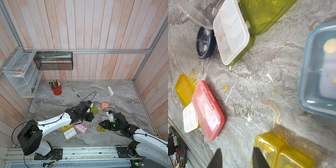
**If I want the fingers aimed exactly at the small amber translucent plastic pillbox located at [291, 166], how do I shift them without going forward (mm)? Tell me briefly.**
Just 49 millimetres right and 21 millimetres down.

